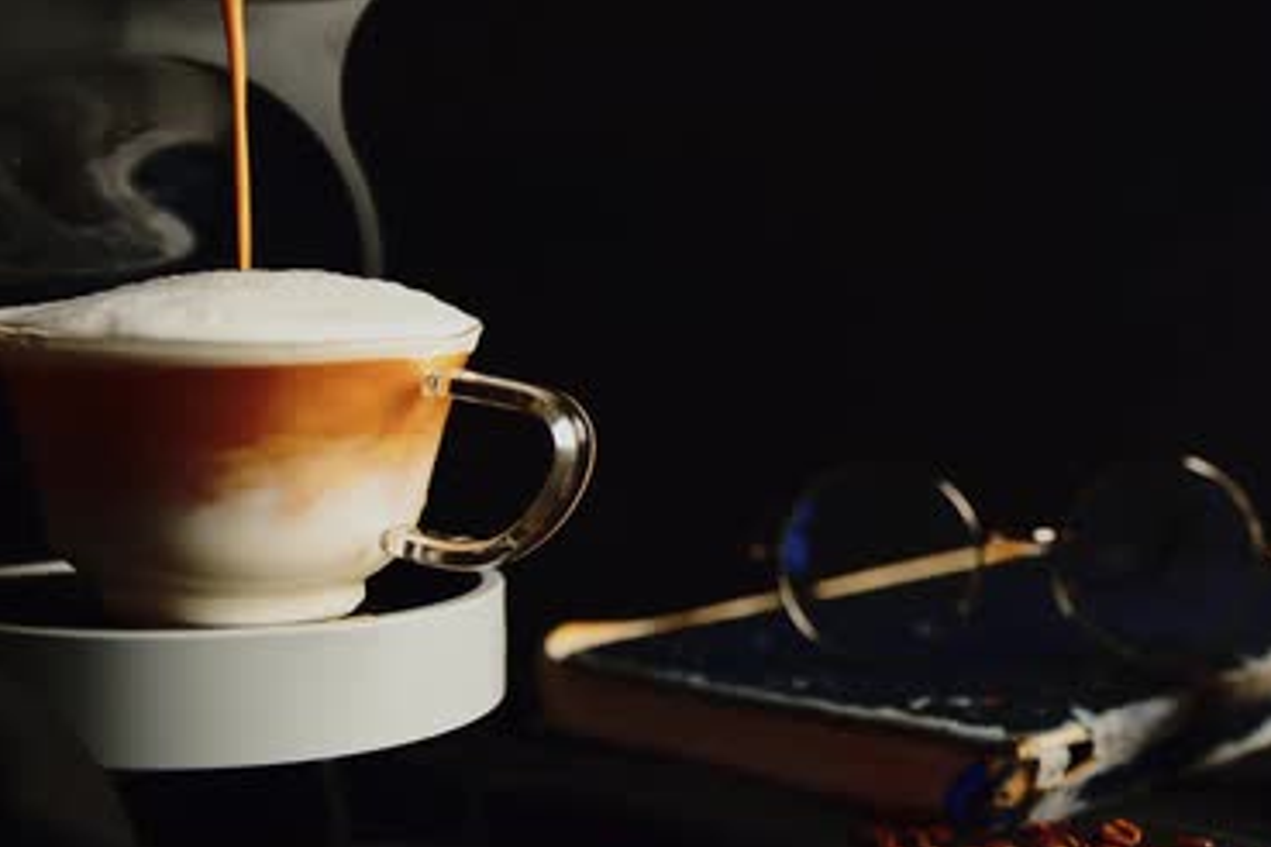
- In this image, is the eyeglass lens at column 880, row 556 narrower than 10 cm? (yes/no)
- yes
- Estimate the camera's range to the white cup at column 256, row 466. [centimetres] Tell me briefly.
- 70.8 cm from the camera.
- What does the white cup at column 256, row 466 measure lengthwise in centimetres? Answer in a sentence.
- I'd say 11.4 cm.
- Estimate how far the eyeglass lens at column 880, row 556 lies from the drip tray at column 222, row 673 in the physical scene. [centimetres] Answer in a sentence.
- It comes to 27.7 cm.
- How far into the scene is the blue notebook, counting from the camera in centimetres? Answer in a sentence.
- It's 84.3 cm away.
